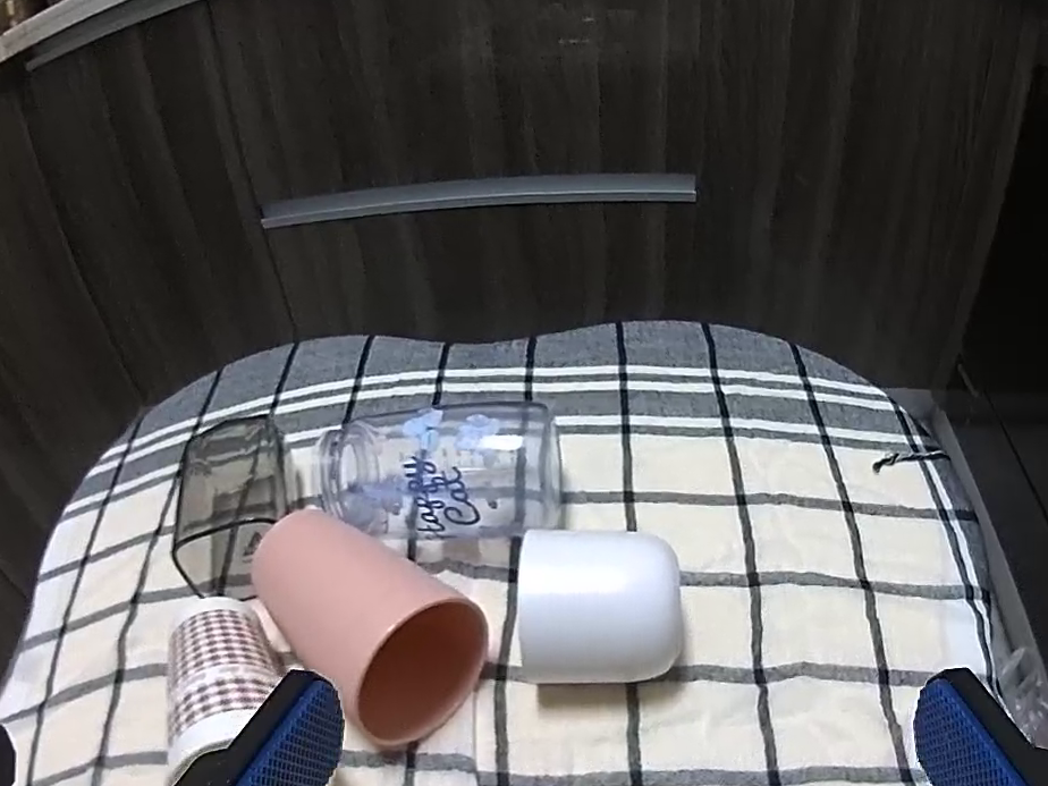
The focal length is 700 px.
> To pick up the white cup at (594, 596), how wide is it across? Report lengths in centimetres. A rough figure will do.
7
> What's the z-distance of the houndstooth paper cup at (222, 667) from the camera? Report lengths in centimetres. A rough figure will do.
25
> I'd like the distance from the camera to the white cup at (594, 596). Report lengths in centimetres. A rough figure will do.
27
